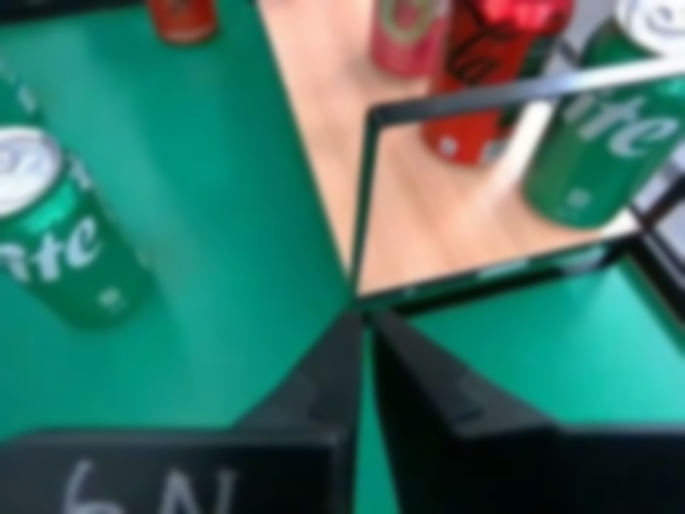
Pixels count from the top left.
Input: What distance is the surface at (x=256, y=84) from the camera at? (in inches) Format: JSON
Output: {"answer_in": 17}
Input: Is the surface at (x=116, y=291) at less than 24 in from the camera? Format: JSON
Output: {"answer": true}
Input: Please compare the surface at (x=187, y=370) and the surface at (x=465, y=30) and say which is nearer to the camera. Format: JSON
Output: {"answer": "surface at (x=465, y=30)"}
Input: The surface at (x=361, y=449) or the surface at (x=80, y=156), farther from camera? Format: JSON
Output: {"answer": "surface at (x=80, y=156)"}
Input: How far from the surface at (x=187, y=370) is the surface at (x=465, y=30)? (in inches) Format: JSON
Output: {"answer_in": 10}
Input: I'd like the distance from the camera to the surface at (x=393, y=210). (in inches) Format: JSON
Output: {"answer_in": 12}
